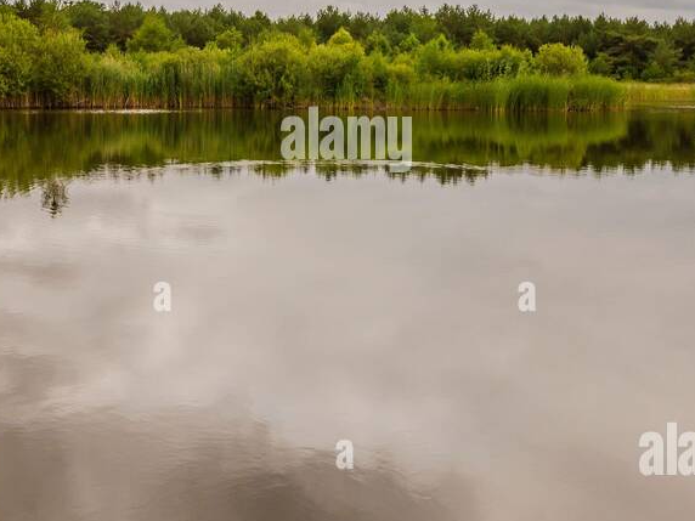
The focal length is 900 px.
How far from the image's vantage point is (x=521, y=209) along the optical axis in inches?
675

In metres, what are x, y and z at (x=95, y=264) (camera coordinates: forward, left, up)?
(11.97, 3.33, -0.03)

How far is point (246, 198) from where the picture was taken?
17.9 m

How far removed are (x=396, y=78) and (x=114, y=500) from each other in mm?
46303

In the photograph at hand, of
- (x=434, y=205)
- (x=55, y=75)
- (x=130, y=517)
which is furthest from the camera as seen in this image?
(x=55, y=75)

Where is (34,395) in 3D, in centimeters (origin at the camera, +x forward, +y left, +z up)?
(747, 256, -109)

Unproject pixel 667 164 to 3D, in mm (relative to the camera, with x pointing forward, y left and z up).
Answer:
(25334, -9032, 2732)

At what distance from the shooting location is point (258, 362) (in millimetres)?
8376

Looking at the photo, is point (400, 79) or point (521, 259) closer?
point (521, 259)

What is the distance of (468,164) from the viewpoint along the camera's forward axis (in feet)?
80.4

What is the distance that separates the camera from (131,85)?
1892 inches

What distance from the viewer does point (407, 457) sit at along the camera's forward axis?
254 inches

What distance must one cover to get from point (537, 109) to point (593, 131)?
13.7 m

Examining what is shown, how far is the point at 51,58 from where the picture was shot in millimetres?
45112

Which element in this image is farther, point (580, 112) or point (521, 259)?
point (580, 112)

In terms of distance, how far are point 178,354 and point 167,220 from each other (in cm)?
702

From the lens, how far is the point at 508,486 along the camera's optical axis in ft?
19.7

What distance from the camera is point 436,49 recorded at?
53327mm

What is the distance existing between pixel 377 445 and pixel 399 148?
79.5 ft

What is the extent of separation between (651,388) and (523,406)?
129 cm

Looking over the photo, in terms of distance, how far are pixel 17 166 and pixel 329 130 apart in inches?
719

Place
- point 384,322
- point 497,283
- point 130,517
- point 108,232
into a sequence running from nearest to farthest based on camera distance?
1. point 130,517
2. point 384,322
3. point 497,283
4. point 108,232

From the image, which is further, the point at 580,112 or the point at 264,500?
the point at 580,112
